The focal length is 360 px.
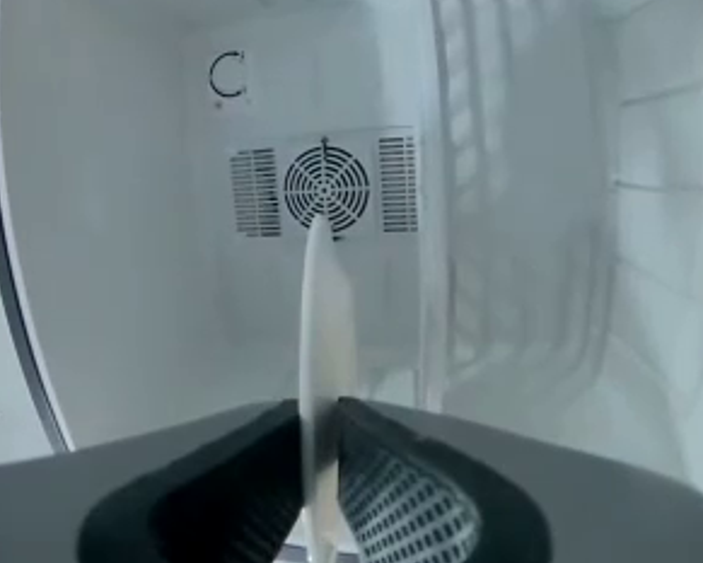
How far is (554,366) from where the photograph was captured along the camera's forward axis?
340mm

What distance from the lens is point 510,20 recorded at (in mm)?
259

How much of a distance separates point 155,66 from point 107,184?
0.120 metres

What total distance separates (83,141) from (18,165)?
5.3 centimetres

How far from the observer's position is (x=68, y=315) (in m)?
0.200

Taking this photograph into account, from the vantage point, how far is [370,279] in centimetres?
35.0

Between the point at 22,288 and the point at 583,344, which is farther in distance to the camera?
the point at 583,344

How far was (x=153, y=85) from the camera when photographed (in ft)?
0.840

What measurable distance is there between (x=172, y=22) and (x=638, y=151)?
406 millimetres

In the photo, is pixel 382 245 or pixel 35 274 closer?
pixel 35 274

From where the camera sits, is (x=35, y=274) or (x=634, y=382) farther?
(x=634, y=382)

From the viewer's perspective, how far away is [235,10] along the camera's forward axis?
254 mm

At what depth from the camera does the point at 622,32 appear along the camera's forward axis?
0.704 ft

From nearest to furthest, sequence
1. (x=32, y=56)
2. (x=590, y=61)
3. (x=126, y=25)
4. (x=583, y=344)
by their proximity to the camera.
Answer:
(x=32, y=56), (x=126, y=25), (x=590, y=61), (x=583, y=344)

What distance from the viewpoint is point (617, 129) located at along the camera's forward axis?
0.256 meters

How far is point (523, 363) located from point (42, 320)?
40.0 cm

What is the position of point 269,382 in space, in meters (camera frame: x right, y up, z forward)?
(-0.074, -0.094, 0.329)

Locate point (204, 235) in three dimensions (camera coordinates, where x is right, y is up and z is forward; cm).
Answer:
(-15.1, 4.5, 35.3)

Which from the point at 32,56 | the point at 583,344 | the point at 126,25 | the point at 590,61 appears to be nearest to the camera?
the point at 32,56

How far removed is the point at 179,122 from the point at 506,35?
0.311m

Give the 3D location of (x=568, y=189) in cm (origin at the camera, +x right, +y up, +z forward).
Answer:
(19.8, 7.8, 29.9)

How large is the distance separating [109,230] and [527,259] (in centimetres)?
35.4

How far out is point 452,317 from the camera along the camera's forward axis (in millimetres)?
360
